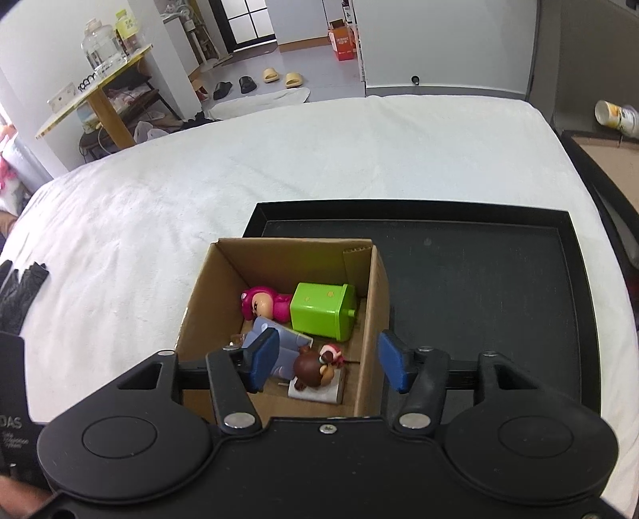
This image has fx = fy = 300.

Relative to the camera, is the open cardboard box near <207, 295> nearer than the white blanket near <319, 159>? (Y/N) Y
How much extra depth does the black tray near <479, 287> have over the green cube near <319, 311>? 4.1 centimeters
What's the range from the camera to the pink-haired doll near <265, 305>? 27.0 centimeters
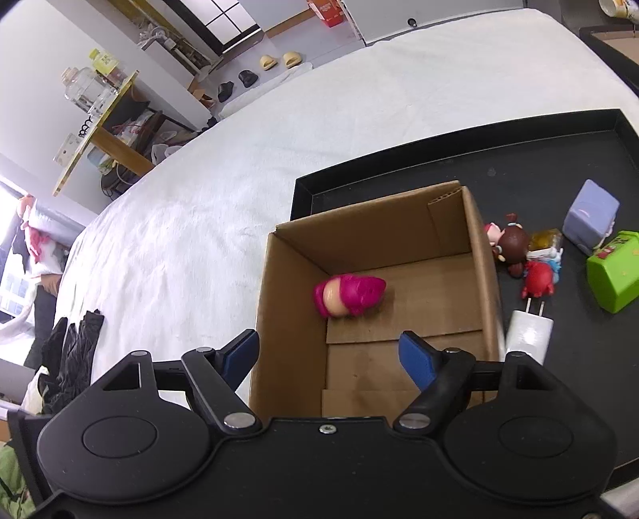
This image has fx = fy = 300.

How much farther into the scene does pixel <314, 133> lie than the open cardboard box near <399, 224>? 20.4 centimeters
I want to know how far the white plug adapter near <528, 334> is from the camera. 17.2 centimeters
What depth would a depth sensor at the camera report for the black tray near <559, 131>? 21.6 centimeters
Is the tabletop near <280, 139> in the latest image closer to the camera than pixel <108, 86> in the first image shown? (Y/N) Y
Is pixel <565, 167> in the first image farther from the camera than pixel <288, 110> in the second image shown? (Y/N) N
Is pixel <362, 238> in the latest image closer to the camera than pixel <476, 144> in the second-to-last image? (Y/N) Y
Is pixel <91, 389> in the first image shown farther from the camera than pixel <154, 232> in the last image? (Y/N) N
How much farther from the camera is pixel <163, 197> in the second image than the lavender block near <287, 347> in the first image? 35.1 centimeters
